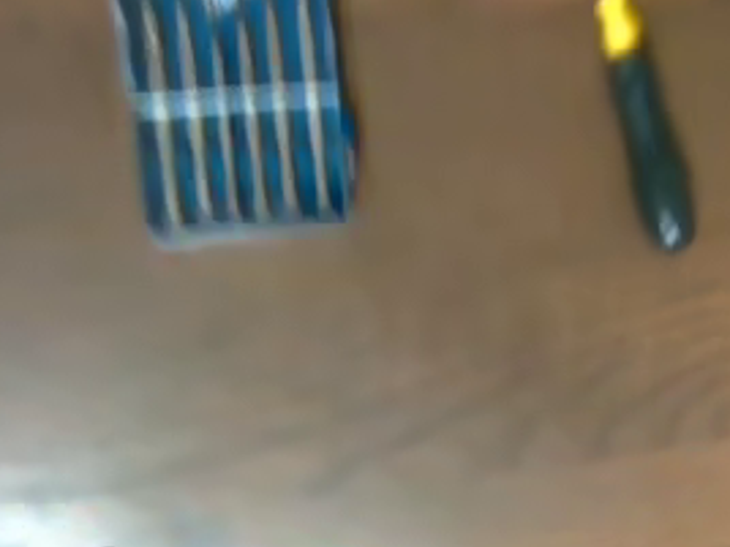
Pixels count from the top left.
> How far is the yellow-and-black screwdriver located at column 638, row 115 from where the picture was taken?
About 31.9 centimeters
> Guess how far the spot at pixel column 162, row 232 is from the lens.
About 33.2 centimeters
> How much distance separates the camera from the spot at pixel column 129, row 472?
About 34.0 centimeters
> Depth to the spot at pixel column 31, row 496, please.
About 34.0 centimeters
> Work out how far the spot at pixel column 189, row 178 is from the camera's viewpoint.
About 32.6 centimeters
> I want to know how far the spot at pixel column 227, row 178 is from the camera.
About 32.5 centimeters
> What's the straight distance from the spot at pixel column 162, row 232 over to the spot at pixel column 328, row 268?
About 5.8 centimeters
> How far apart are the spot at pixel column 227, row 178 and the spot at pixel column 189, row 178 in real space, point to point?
About 1.3 centimeters
